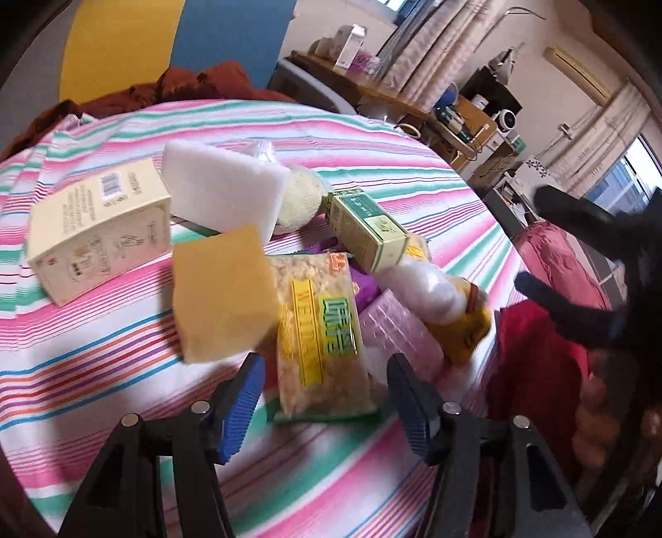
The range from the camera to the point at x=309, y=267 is 5.7 inches.
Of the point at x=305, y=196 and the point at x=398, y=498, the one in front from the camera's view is the point at x=398, y=498.
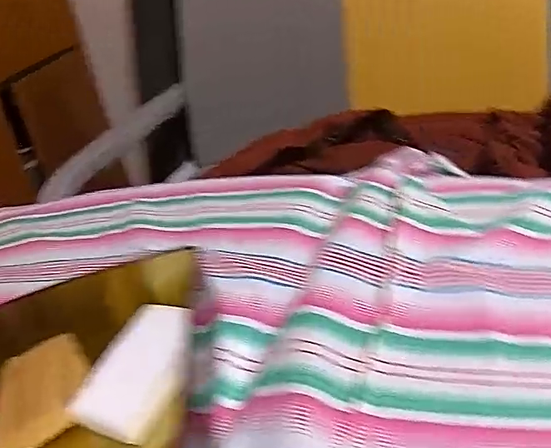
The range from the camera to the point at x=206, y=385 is 10.8 inches.
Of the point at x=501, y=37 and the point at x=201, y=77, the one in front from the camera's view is the point at x=501, y=37.
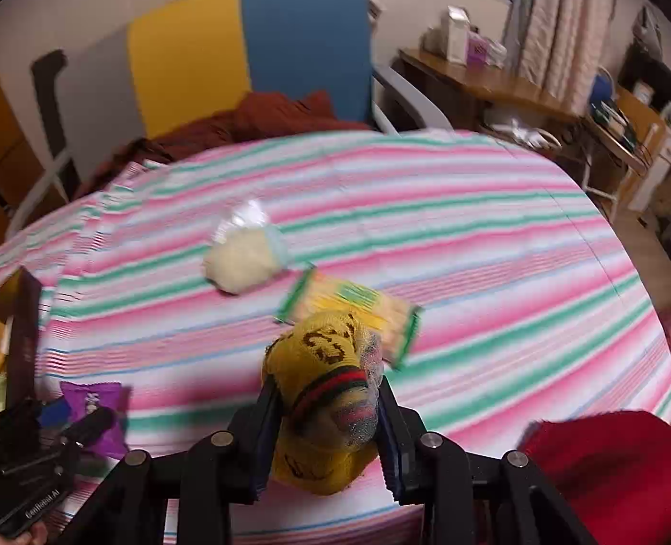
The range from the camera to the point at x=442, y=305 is 9.9 inches.
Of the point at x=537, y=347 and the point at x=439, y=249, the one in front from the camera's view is the point at x=537, y=347.
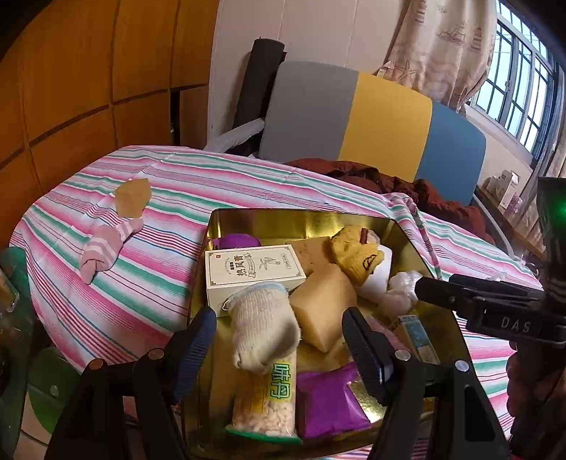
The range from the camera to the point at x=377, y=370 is 2.4 inches.
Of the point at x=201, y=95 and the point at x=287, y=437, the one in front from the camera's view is the point at x=287, y=437.
